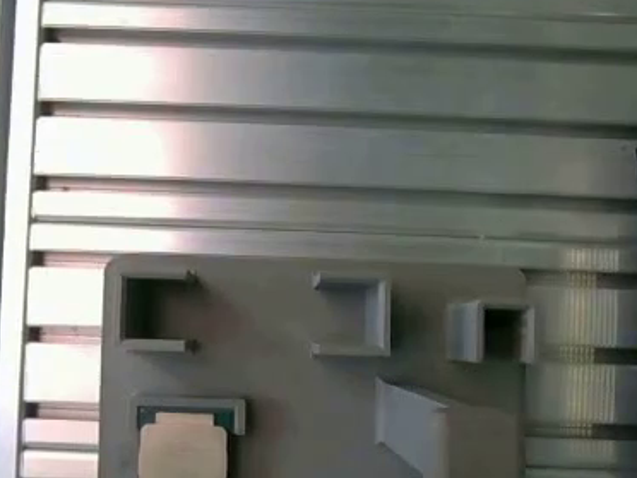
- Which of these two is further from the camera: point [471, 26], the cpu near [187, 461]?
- Point [471, 26].
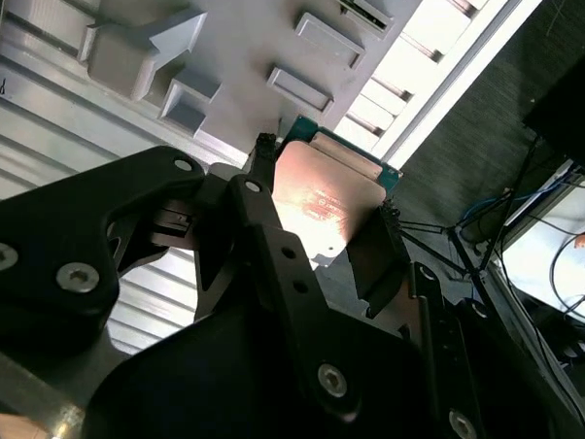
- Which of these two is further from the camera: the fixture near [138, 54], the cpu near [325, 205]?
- The fixture.
